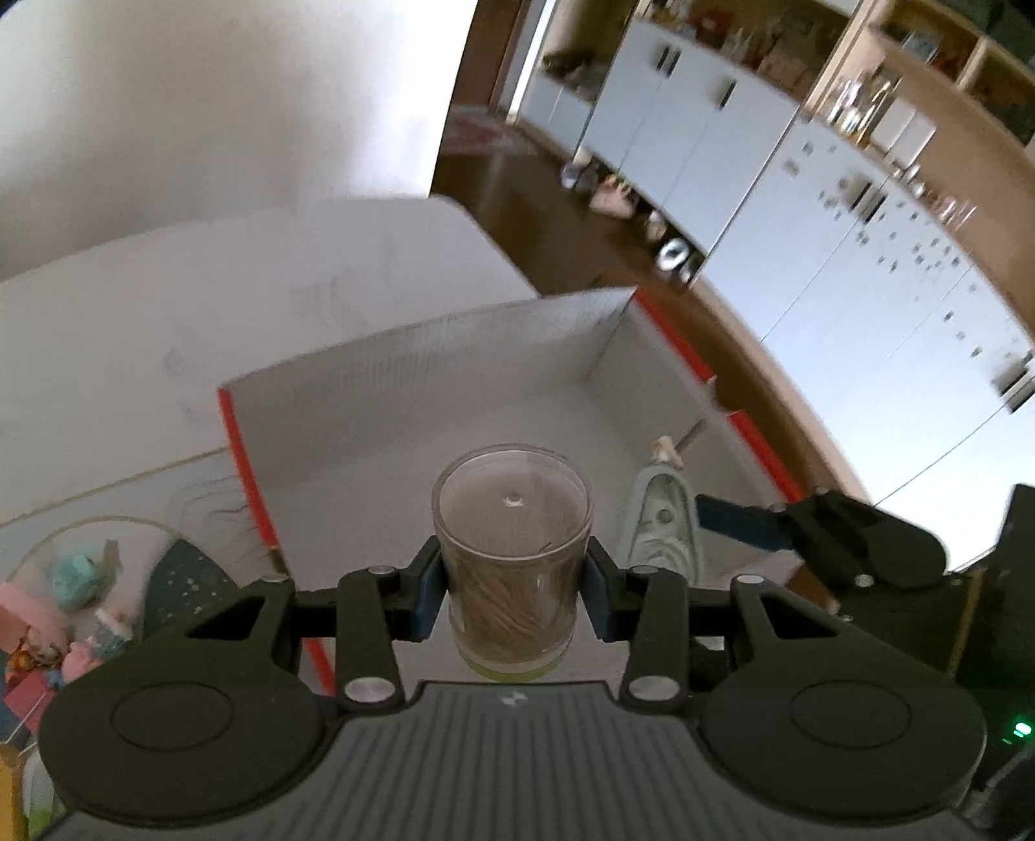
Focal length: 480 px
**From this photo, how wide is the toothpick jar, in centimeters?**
It's about 3.6 centimetres across.

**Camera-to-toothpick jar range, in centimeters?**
I'd estimate 11.2 centimetres.

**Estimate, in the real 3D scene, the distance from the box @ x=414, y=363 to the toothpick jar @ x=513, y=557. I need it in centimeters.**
~17.6 centimetres

